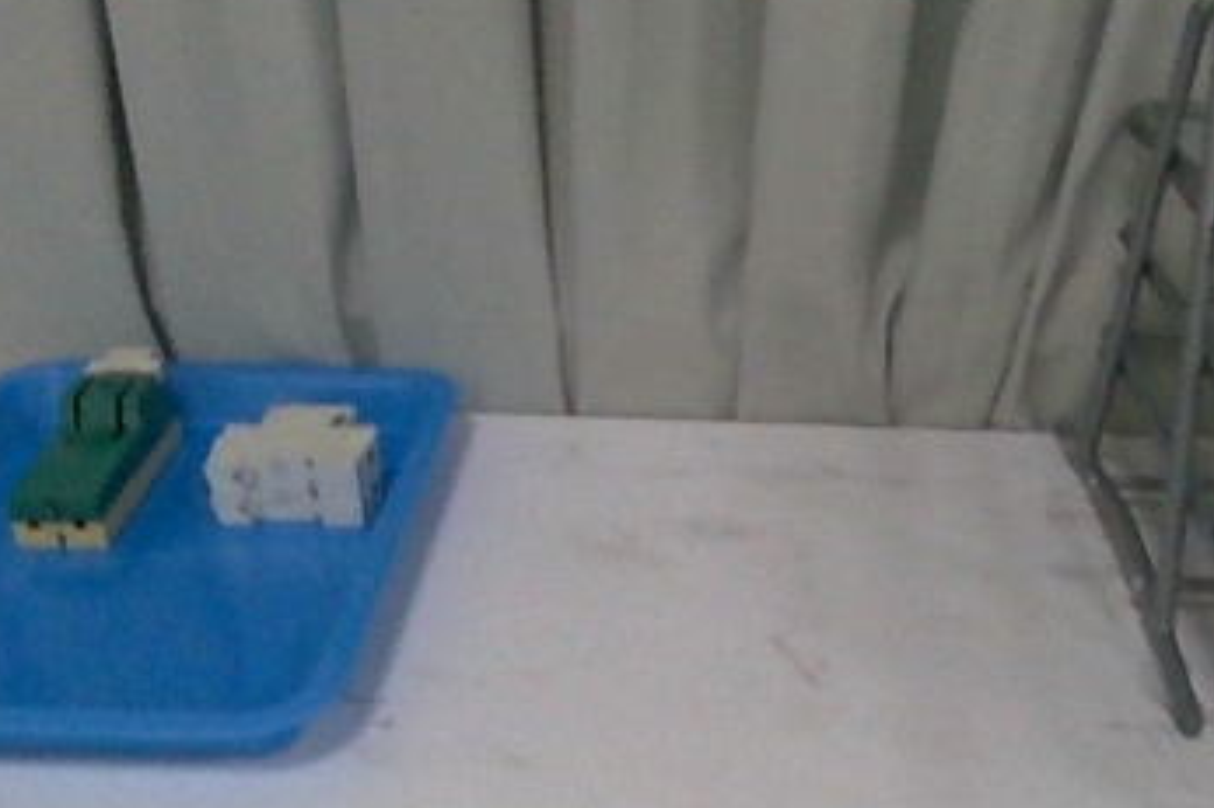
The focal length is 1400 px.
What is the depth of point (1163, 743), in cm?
55.9
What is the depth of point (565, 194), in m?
0.706
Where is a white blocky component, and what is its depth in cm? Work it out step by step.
Position in the image: (309, 459)
Endpoints: (208, 466), (379, 466)
Size in the image = 379 - 208 = 171 px
Actual size ≈ 8.2 cm
Distance from the camera = focal length · actual size / size in the image = 1400 · 8.2 / 171 = 67.1 cm
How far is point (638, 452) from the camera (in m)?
0.755
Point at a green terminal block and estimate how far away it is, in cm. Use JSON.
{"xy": [117, 442], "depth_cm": 68.8}
